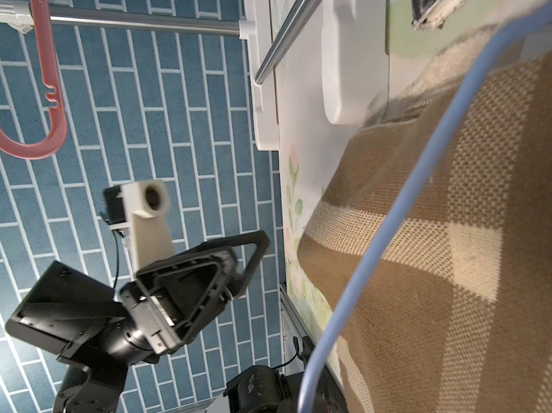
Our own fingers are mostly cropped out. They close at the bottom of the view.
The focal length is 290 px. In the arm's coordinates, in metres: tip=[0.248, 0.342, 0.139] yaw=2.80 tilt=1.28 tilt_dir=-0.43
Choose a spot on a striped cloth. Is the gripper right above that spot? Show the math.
Striped cloth: at (516, 347)
Going straight down, the gripper lands at: (472, 365)
Gap right in the picture: about 0.012 m
Gap up in the picture: about 0.017 m
Picture right, in the arm's axes = (cos(yaw), sin(yaw)) = (cos(2.80), sin(2.80)) = (-0.942, 0.335)
Picture up, in the arm's axes = (-sin(yaw), cos(yaw)) = (-0.335, -0.942)
Move = gap right * picture right + gap up * picture up = 0.012 * (-0.942, 0.335) + 0.017 * (-0.335, -0.942) = (-0.017, -0.012) m
New position = tip + move = (0.248, 0.342) + (-0.017, -0.012) = (0.231, 0.330) m
Length of the move = sqrt((-0.017)^2 + (-0.012)^2) = 0.021 m
Lined up (within 0.02 m)? 0.021 >= 0.02, so no
